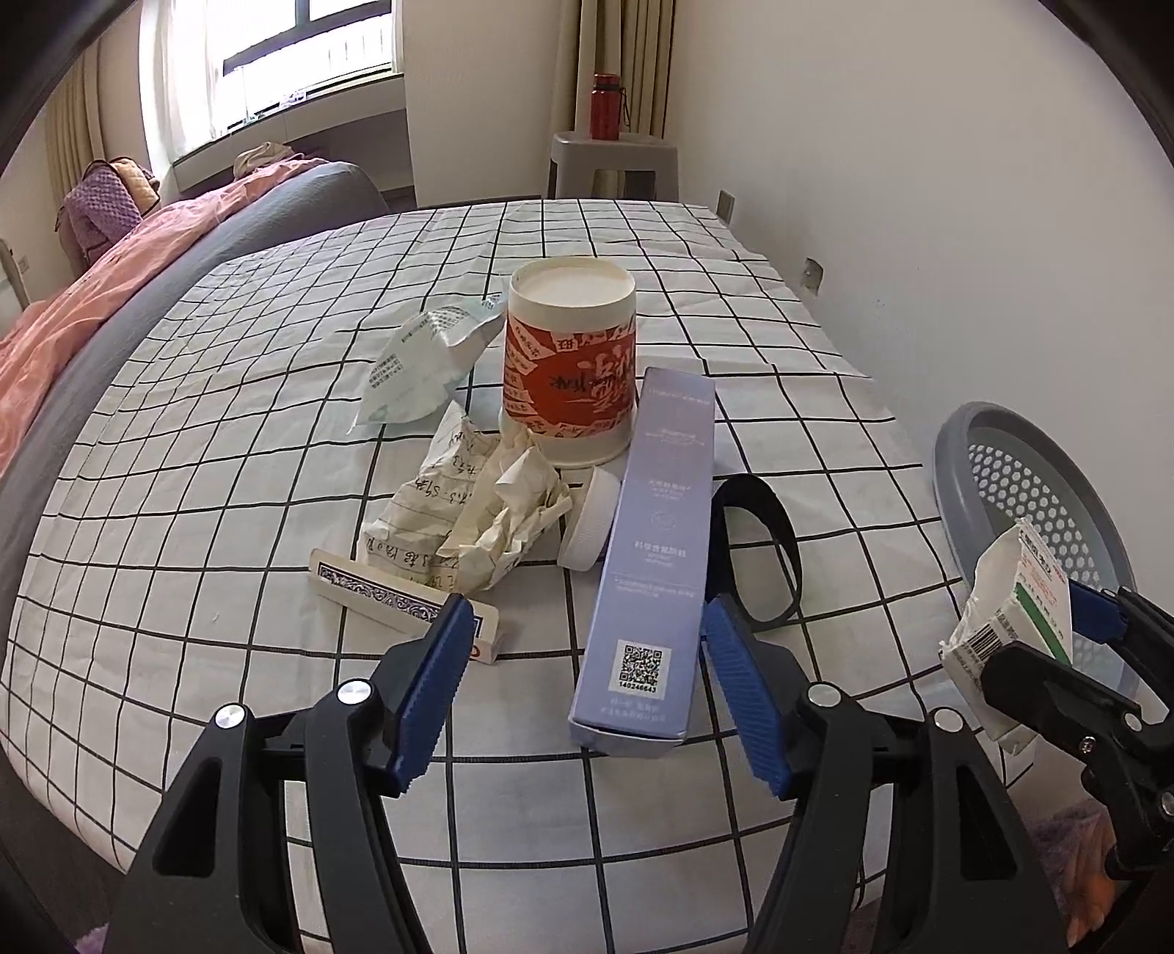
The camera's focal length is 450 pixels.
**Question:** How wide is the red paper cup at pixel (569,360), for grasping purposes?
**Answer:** 5.7 cm

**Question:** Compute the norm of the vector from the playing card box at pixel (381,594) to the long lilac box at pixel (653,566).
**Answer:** 10.1 cm

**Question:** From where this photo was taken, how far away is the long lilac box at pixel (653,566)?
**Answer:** 13.4 cm

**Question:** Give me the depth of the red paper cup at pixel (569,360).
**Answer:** 17.3 cm

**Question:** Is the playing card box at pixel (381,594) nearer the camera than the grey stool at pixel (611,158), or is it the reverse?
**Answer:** The playing card box

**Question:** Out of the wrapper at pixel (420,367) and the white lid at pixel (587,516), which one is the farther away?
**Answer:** The wrapper

